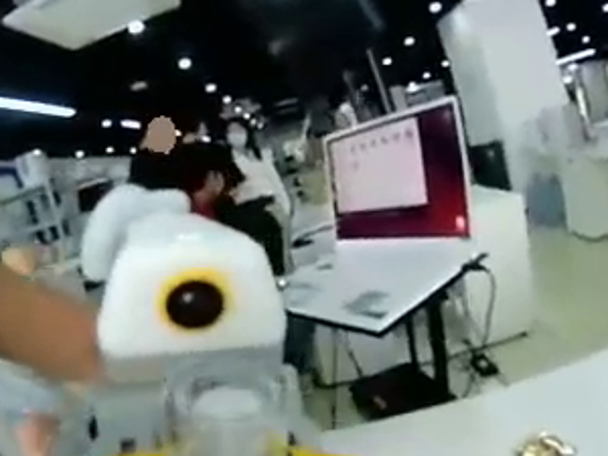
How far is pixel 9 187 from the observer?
449.1 centimetres

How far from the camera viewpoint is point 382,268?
0.70 m

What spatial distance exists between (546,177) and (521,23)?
1.89 meters

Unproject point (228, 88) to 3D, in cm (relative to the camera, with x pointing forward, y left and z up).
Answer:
(482.5, 85.1, 167.9)

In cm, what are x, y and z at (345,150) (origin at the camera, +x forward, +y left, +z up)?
(87.9, -8.9, 16.0)

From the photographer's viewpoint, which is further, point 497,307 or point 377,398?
point 497,307

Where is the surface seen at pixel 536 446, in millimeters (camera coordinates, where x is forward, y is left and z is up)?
(423, -305, -256)

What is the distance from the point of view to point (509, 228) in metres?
2.00

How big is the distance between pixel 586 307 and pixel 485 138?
298.7 centimetres

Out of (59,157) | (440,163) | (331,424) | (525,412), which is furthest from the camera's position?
(59,157)

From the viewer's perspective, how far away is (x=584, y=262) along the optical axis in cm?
287.6

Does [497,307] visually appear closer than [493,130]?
Yes

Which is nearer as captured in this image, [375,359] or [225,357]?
[225,357]

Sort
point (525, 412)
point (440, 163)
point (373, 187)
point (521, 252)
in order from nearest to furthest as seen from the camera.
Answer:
point (525, 412) < point (440, 163) < point (373, 187) < point (521, 252)

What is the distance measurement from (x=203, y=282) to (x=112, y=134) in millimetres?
5335

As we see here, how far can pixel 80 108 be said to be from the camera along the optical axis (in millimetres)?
4680

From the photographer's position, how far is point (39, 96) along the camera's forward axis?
4.04 m

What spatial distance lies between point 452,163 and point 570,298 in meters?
2.38

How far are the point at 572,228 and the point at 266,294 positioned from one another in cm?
429.7

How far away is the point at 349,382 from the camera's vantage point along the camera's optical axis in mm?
2055

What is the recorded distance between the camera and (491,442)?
0.47 meters

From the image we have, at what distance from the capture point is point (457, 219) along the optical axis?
2.176 ft
